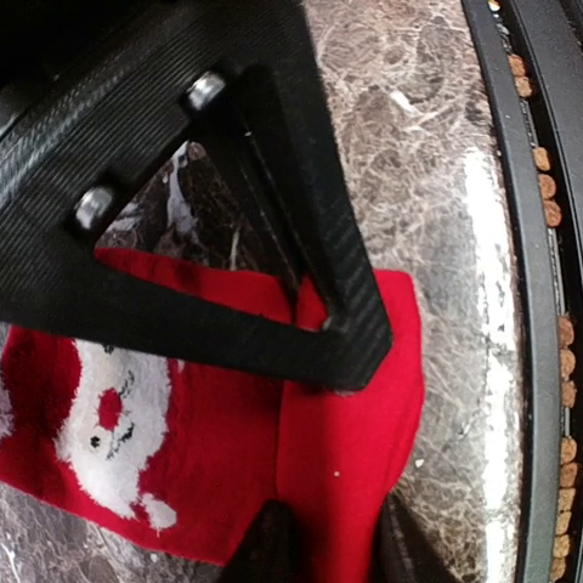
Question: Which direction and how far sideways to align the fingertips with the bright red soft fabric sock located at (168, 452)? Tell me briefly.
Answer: My estimate is 4.5 centimetres left.

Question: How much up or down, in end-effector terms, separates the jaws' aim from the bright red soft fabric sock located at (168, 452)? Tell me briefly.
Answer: Roughly 0.2 centimetres up.

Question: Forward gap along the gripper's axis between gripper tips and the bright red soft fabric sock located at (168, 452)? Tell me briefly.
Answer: I'd say 1.5 centimetres.

